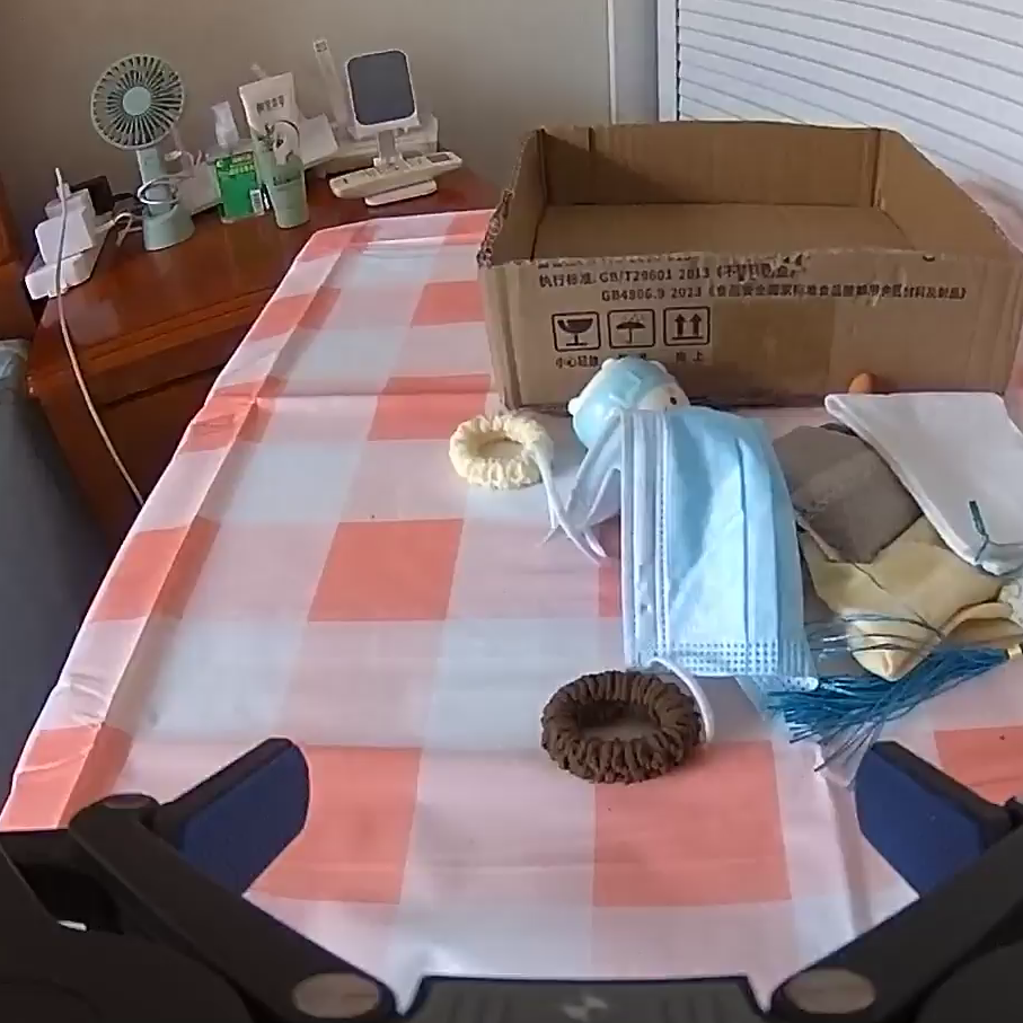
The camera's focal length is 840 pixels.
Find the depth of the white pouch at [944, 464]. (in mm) 329 mm
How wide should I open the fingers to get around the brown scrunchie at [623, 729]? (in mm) 49 mm
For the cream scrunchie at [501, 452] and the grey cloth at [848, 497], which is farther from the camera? the cream scrunchie
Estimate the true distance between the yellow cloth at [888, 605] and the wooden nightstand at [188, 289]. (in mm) 660 mm
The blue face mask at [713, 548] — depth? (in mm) 264 mm
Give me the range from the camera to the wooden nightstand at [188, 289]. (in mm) 672 mm
